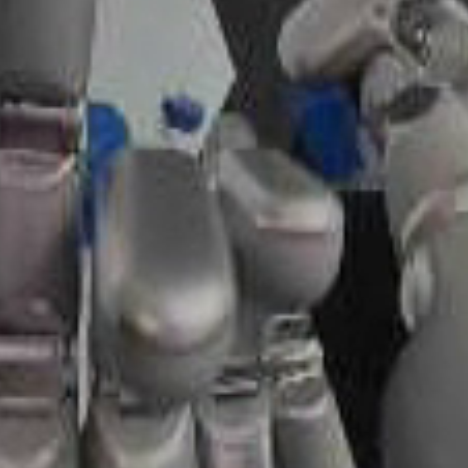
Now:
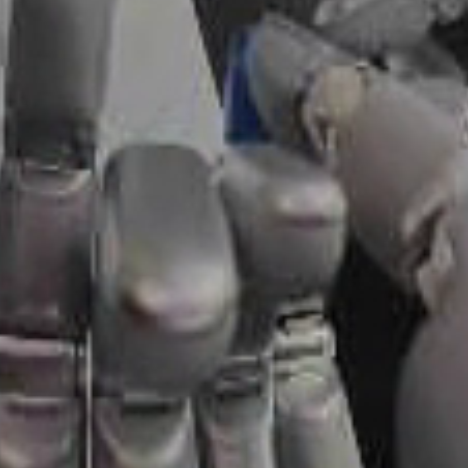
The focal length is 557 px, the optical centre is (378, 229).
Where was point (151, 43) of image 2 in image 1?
out of view
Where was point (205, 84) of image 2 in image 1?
out of view
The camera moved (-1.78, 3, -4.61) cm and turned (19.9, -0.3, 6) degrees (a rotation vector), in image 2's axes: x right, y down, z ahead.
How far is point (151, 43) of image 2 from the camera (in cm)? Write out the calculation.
Match in image 1: out of view, so can't triangulate
Estimated depth: about 30.2 cm
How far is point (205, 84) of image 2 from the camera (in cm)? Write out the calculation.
Match in image 1: out of view, so can't triangulate
Estimated depth: about 36.6 cm
